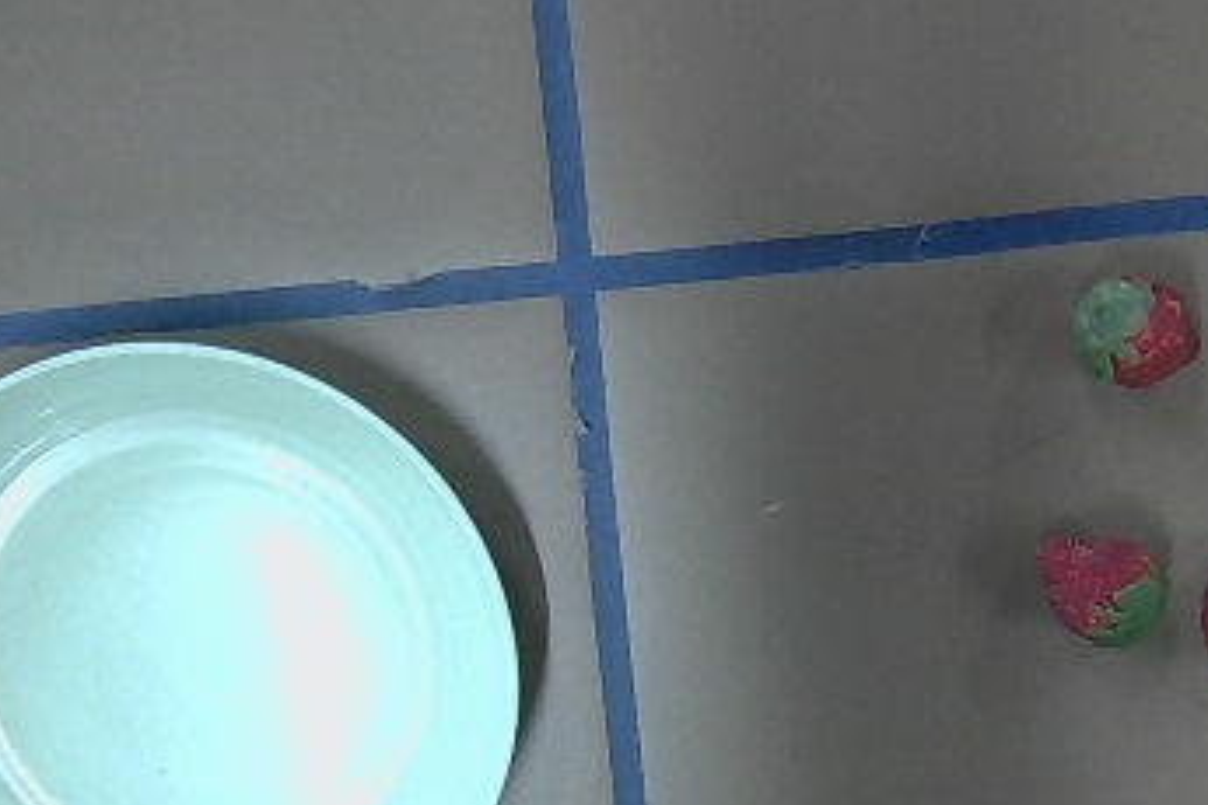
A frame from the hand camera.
Input: From this photo, how wide is the strawberry at pixel x=1108, y=582 (m)? Format: JSON
Output: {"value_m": 0.034}
Input: The plate at pixel x=180, y=659 and the strawberry at pixel x=1108, y=582: distance (m)? Format: JSON
Output: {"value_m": 0.274}
